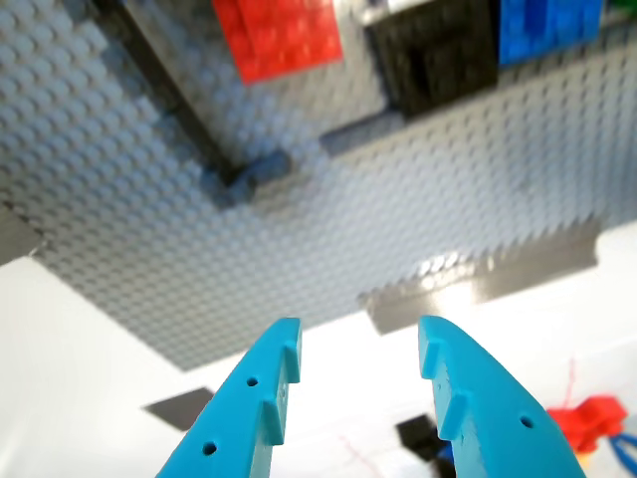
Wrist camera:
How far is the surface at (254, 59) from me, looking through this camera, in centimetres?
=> Close to 9.7 centimetres.
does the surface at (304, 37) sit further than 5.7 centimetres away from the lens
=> Yes.
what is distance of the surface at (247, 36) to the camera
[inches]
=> Maybe 3.7 inches.
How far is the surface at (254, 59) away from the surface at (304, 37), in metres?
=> ~0.015 metres
